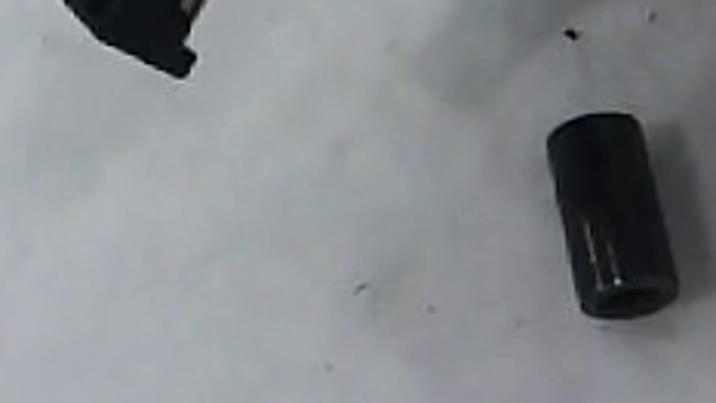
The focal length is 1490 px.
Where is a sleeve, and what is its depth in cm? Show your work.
Position in the image: (613, 219)
Edges: (590, 116), (633, 318)
Size in the image = √((633 - 590)² + (318 - 116)²) = 207 px
Actual size ≈ 3.7 cm
Depth = focal length · actual size / size in the image = 1490 · 3.7 / 207 = 26.6 cm
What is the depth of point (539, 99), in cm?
29.1
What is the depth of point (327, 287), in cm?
30.0
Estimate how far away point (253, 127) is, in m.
0.324
